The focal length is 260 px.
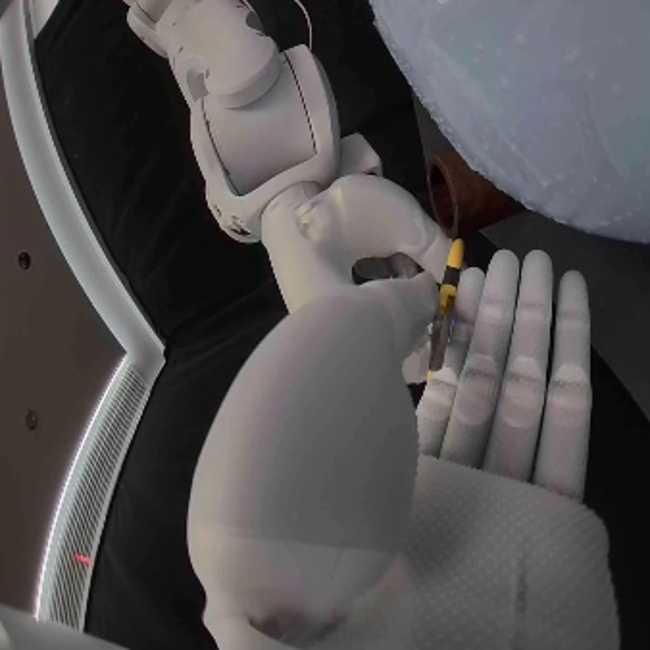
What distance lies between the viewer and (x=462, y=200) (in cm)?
23.0

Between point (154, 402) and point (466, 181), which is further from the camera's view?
point (154, 402)

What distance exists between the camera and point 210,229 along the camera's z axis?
1.091 metres

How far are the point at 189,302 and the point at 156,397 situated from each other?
0.436 meters

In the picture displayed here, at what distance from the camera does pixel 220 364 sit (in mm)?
1142

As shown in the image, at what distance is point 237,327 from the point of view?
1.247 metres

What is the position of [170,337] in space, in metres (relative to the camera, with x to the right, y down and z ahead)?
(-0.882, 0.054, 1.370)

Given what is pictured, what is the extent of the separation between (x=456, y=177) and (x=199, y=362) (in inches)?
50.78

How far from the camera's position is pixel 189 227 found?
107.0cm

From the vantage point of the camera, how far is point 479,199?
22.8 centimetres

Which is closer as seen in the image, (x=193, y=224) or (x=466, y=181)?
(x=466, y=181)

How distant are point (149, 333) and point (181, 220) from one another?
55.7 cm

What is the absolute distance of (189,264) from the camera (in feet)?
3.814

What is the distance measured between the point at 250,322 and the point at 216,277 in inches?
9.63

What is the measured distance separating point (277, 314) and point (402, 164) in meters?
0.742

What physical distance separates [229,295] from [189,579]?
0.988m

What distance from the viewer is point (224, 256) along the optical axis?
116.9cm

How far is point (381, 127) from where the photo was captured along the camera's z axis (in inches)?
35.50

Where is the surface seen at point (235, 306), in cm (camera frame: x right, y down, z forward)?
(-44.8, -7.2, 128.1)

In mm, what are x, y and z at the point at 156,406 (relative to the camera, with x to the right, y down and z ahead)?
(-871, 321, 1189)
